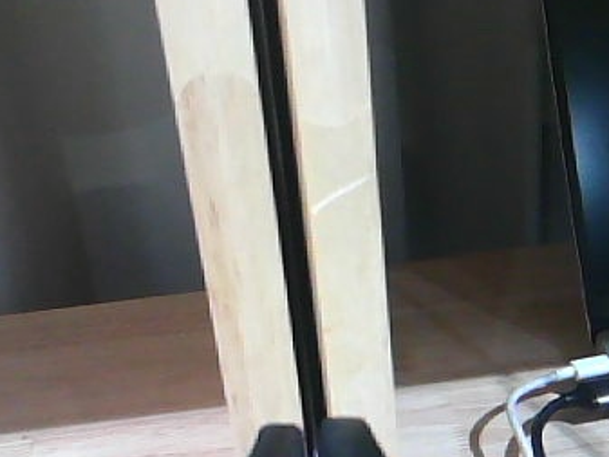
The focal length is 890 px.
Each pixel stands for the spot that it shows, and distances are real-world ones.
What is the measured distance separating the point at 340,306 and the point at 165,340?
0.293 meters

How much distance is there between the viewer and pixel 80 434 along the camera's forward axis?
0.417m

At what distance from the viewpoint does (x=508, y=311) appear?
478 mm

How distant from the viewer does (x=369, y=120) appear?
0.659 ft

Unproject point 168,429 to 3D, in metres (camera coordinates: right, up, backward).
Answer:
(-0.063, -0.093, -0.413)

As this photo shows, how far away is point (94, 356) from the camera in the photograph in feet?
1.597

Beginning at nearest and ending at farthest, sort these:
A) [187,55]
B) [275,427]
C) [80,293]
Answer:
[275,427] < [187,55] < [80,293]

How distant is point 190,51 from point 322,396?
92mm

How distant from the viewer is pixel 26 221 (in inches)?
23.44

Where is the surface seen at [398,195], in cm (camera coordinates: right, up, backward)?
(6.2, 2.1, -58.6)

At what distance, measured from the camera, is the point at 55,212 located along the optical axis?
0.595m

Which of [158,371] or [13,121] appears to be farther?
[13,121]

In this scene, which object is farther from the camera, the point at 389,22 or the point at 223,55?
the point at 389,22

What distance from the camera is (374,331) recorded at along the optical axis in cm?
22.1

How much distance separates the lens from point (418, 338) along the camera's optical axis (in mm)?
462

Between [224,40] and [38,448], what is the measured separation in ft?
0.934

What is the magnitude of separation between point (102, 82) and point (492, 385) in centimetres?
31.4

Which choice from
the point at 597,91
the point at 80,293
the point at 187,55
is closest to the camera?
the point at 187,55

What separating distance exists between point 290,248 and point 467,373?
0.791ft

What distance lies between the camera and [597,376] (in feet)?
1.296

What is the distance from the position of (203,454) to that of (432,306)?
16.4 cm

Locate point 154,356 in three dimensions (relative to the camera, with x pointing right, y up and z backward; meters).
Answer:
(-0.080, -0.069, -0.479)
